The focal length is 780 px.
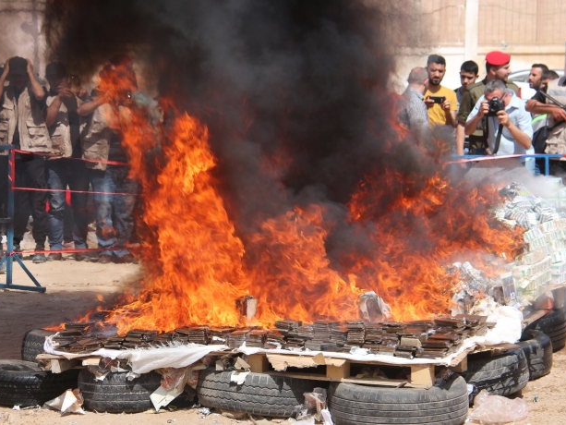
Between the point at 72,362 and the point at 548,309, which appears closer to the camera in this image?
the point at 72,362

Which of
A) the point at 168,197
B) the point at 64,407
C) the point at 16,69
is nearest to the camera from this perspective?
the point at 64,407

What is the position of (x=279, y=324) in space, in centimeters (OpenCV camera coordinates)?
(-3, 80, 558)

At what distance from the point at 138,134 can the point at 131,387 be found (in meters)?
2.64

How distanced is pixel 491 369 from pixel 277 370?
1533 millimetres

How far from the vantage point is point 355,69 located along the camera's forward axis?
7438 mm

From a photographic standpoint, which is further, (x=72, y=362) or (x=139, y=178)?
(x=139, y=178)

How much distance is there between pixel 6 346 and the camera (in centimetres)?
721

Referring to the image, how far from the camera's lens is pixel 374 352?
199 inches

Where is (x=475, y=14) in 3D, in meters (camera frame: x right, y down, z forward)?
(5.96, -6.14, 24.18)

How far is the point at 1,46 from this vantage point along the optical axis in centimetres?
787

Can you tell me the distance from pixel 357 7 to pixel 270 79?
1.28 metres

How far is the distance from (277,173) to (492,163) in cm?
408

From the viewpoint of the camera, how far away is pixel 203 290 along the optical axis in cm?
624

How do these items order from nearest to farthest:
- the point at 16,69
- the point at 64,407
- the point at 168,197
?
the point at 64,407 < the point at 168,197 < the point at 16,69

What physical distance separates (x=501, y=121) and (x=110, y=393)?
601cm

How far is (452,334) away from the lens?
5.28 m

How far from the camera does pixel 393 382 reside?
498 cm

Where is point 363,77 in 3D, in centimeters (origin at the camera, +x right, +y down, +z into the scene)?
(77, -130, 753)

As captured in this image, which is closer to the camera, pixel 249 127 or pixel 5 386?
pixel 5 386

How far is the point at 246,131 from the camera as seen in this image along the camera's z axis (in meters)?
6.88

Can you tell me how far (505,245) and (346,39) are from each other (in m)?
2.40

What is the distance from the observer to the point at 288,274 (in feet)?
21.0
